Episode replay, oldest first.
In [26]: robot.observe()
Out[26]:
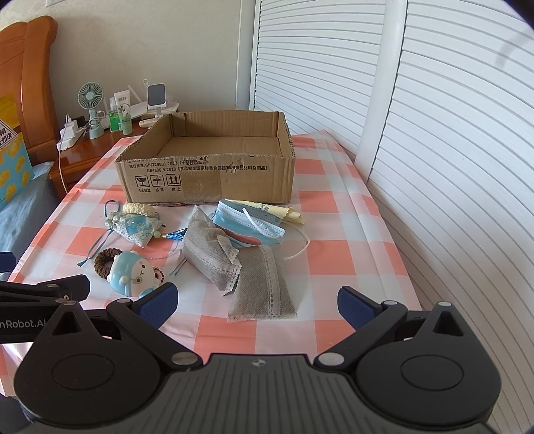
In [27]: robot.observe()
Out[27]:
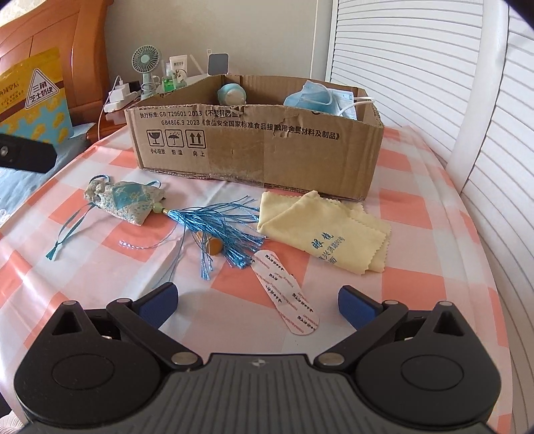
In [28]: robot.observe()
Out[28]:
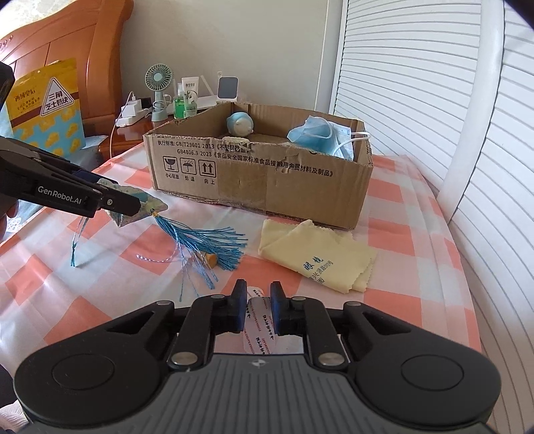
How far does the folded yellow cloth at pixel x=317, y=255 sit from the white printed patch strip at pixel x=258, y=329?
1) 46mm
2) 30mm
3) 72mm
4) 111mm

4

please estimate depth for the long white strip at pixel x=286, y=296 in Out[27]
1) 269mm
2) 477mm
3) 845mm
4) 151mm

4

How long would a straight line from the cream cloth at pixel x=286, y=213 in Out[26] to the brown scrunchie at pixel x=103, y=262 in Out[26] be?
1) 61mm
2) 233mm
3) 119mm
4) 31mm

2

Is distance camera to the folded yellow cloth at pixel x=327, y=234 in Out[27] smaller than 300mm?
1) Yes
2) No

1

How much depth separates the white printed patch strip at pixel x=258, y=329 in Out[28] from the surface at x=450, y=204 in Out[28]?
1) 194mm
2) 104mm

1

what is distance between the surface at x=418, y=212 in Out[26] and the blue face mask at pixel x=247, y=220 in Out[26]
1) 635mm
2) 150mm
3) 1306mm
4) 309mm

4

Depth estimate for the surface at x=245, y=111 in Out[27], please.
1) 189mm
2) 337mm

1

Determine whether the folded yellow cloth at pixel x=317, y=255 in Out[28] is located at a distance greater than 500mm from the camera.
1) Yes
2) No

2

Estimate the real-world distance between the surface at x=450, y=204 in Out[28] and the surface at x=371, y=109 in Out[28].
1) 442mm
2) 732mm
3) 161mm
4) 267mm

1

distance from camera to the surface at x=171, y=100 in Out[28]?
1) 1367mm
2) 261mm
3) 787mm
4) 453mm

3

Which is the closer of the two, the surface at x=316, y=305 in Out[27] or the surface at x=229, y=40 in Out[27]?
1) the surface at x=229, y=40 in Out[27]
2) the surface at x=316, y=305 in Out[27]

2

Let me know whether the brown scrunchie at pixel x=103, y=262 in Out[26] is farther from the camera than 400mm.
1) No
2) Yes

1

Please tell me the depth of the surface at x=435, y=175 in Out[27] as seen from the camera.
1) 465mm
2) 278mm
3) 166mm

2

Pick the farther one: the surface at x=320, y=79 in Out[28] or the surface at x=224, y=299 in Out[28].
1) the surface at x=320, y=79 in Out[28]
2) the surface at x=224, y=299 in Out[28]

1

